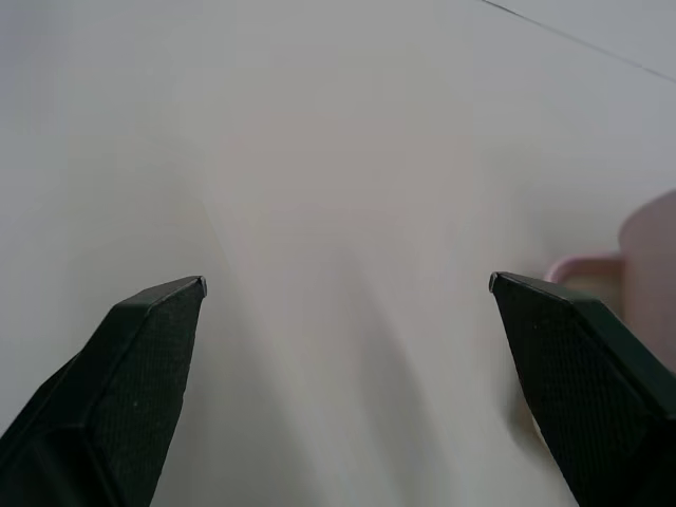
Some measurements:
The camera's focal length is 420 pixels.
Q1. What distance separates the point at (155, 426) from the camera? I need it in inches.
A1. 2.8 in, roughly.

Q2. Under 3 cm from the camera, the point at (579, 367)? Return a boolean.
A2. False

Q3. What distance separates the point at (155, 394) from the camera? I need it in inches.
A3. Estimated at 2.8 in.

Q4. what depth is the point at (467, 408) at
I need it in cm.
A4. Looks like 15.2 cm.

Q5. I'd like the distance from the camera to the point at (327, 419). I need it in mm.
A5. It's about 150 mm away.

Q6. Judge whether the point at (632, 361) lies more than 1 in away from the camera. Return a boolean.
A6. True

